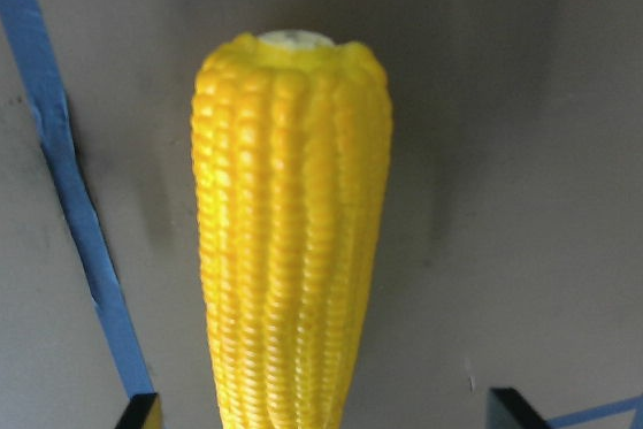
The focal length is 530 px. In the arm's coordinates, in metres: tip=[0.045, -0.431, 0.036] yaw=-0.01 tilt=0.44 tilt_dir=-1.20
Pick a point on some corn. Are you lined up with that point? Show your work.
Corn: at (291, 121)
Going straight down, the gripper lands at: (319, 403)
Gap right in the picture ≈ -0.008 m
Gap up in the picture ≈ 0.089 m
Picture right, in the arm's axes = (cos(yaw), sin(yaw)) = (cos(-0.01), sin(-0.01)) = (1.000, -0.010)
Picture up, in the arm's axes = (-sin(yaw), cos(yaw)) = (0.010, 1.000)
Move = gap right × picture right + gap up × picture up = -0.008 × (1.000, -0.010) + 0.089 × (0.010, 1.000) = (-0.007, 0.089) m
Goal = tip + move = (0.045, -0.431) + (-0.007, 0.089) = (0.038, -0.342) m
Distance to move = √((-0.007)² + 0.089²) = 0.089 m
Lined up (within 0.02 m)? 0.089 ≥ 0.02, so no
